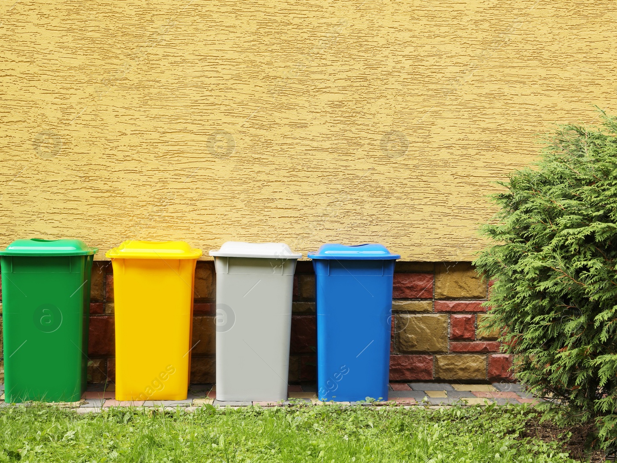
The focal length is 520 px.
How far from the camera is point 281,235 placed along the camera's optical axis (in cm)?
464

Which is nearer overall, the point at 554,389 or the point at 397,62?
the point at 554,389

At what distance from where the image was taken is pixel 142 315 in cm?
395

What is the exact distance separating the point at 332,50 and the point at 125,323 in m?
2.89

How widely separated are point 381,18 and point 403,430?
3443mm

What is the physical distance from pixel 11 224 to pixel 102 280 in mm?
912

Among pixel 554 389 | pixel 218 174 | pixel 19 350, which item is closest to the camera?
pixel 554 389

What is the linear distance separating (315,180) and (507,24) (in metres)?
2.24

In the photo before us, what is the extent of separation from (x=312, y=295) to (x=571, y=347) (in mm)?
2229

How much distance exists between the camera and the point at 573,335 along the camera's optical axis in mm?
3000

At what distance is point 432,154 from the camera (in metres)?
4.70

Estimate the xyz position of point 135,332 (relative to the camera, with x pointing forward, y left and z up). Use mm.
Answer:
(3957, 1313, -768)

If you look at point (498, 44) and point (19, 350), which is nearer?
point (19, 350)

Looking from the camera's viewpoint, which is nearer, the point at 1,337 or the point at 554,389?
the point at 554,389

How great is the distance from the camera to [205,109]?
4.59 metres

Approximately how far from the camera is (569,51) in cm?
473

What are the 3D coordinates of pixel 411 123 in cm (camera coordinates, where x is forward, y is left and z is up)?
(469, -93, 97)

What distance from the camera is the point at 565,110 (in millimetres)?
4769

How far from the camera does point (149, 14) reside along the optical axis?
455 centimetres

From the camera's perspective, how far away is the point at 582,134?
346 centimetres

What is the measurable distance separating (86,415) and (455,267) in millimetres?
3210

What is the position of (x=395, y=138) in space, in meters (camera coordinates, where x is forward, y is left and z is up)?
(4.69, -0.78, 0.84)

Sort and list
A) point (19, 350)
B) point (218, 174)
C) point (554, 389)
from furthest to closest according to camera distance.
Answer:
1. point (218, 174)
2. point (19, 350)
3. point (554, 389)
